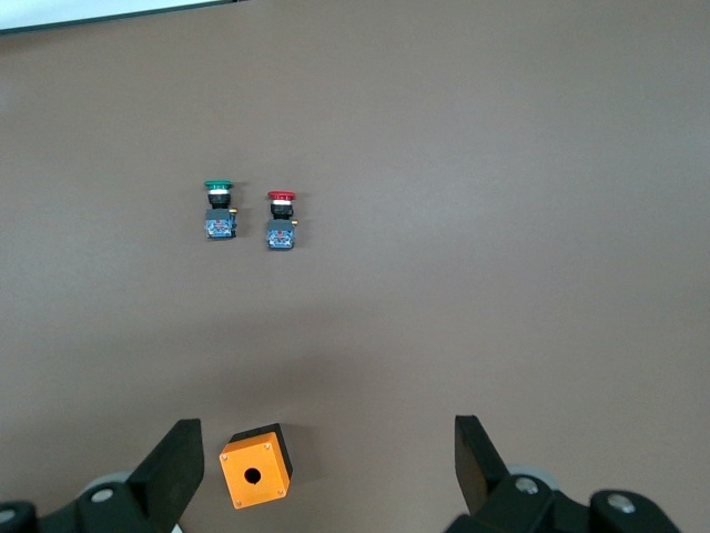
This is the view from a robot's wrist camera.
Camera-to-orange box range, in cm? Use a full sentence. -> The distance between the camera and the orange box comes out to 56.5 centimetres.
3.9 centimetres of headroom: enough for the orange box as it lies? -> No.
